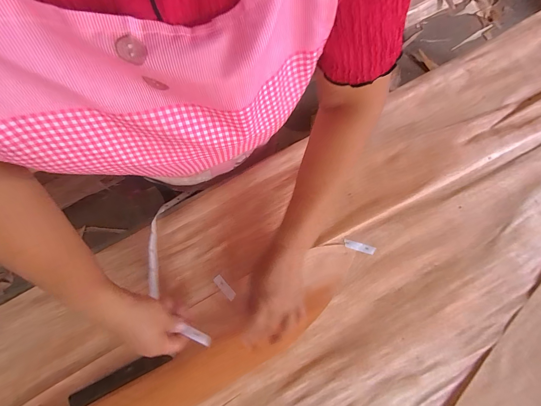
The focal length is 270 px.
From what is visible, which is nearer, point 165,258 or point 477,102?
point 165,258

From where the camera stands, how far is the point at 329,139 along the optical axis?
1.059 feet

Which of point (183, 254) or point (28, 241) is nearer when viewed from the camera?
point (28, 241)

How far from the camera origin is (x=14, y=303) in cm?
42.8

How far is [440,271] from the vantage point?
0.42 meters

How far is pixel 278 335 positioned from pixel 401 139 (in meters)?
0.40

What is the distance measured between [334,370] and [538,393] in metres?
0.30

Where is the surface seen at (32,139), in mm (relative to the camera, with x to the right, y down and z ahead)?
(-175, -46, 196)

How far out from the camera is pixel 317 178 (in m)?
0.34

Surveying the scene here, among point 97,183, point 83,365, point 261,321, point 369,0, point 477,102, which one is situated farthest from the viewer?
point 97,183

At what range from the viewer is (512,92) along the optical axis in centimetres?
51.2

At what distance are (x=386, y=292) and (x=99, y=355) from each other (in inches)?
17.63

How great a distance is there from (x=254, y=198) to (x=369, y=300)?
251 millimetres

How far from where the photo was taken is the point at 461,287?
1.365 ft

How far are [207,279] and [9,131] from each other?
0.31 meters

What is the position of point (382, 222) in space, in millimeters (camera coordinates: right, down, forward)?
(190, 34, 452)

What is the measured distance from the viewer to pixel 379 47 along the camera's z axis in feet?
0.77

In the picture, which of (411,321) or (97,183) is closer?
(411,321)

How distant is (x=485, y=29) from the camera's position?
5.112ft

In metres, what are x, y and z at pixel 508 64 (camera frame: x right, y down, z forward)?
(0.490, -0.285, 0.549)

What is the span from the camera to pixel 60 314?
0.41 m

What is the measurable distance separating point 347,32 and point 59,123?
23.2cm

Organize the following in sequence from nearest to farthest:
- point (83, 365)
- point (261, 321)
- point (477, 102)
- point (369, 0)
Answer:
point (369, 0) → point (261, 321) → point (83, 365) → point (477, 102)
